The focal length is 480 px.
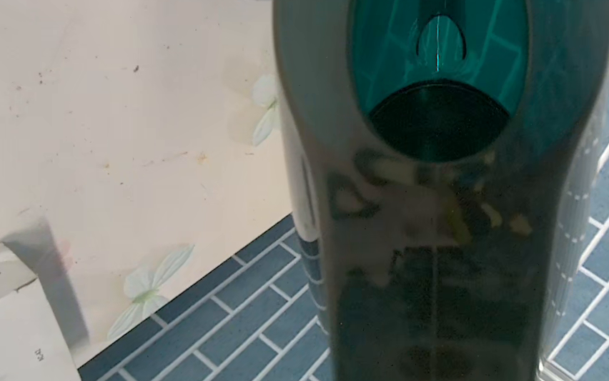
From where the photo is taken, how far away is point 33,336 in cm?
41.7

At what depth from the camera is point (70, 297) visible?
492 mm

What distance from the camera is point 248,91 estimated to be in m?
0.53

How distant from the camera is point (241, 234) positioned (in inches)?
26.70

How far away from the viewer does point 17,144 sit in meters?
0.37

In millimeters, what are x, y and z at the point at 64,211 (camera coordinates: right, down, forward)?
(-179, 15, 432)

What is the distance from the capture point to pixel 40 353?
0.43 m

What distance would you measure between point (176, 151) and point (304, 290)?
300 millimetres

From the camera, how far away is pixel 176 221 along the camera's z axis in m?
0.56

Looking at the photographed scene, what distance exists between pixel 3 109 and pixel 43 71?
1.23 inches

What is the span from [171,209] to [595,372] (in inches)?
22.29

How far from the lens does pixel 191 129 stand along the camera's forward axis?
0.49 m

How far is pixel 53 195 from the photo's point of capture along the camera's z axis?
0.41m

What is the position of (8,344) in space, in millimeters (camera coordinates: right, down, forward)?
(-200, 100, 402)

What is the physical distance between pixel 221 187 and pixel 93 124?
0.639ft

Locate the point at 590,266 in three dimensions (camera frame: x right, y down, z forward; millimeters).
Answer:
(346, 88, 527)
